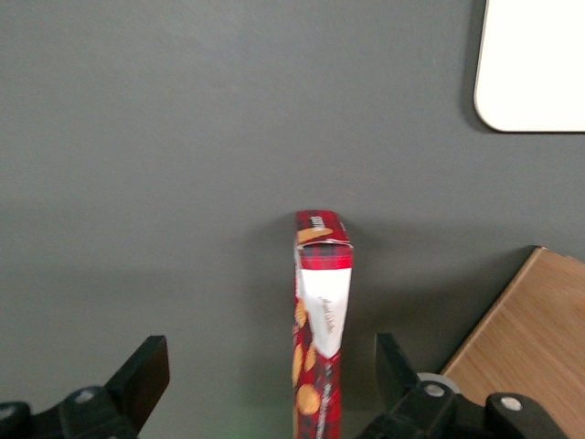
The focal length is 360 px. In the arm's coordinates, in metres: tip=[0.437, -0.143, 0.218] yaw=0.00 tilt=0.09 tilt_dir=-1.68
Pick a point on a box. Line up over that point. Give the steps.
Box: pixel (322, 301)
Going straight down, the gripper lands at: (284, 222)
Error right in the image ≈ 0.032 m
Error up in the image ≈ -0.035 m
Image right, in the arm's axes = (cos(yaw), sin(yaw)) = (cos(0.00), sin(0.00)) = (1.000, 0.000)
Image up, in the arm's axes = (-sin(yaw), cos(yaw)) = (0.000, 1.000)
Move = error right × image right + error up × image up = 0.032 × (1.000, 0.000) + (-0.035) × (0.000, 1.000) = (0.032, -0.035) m
Target = tip + move = (0.437, -0.143) + (0.032, -0.035) = (0.469, -0.178) m
Length of the move = √(0.032² + (-0.035)²) = 0.047 m
Lined up to begin with (within 0.02 m)? 0.047 ≥ 0.02, so no
